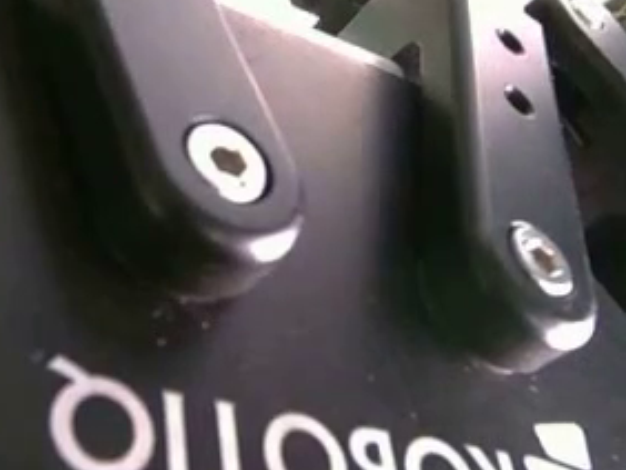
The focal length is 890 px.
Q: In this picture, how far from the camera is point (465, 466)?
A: around 8.2 centimeters
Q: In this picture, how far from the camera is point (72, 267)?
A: around 7.0 centimeters
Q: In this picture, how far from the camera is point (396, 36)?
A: around 12.8 centimeters
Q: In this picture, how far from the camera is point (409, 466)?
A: around 7.8 centimeters
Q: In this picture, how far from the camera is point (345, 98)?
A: around 10.3 centimeters
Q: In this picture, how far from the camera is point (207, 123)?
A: around 7.6 centimeters
